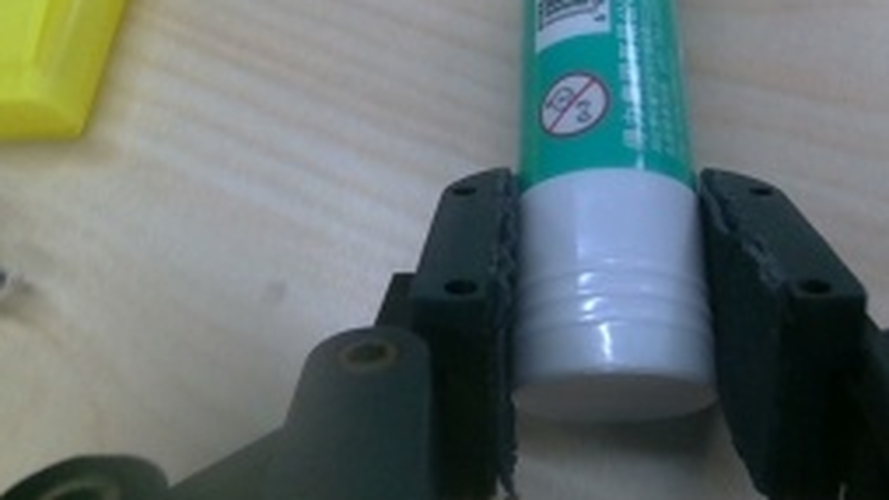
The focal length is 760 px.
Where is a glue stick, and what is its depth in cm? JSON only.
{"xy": [610, 351], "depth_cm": 7.9}
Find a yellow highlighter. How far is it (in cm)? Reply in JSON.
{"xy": [29, 36], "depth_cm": 12.6}
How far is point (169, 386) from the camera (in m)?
0.11
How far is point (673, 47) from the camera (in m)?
0.10
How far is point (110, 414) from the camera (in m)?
0.11
